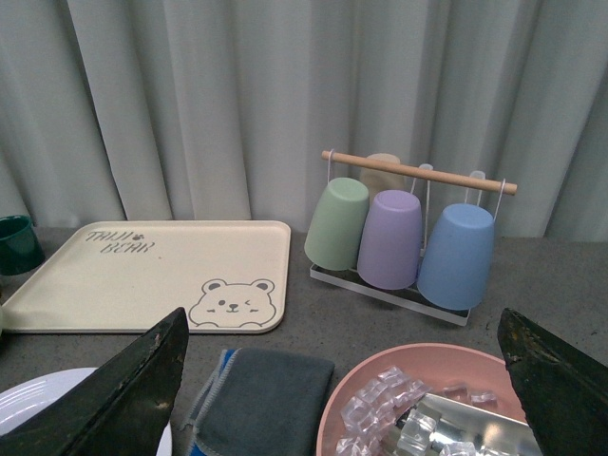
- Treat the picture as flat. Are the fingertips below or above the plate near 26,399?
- In the picture, the fingertips are above the plate near 26,399.
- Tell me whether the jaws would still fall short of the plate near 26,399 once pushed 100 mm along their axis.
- yes
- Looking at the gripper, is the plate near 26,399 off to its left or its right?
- From what I can see, left.
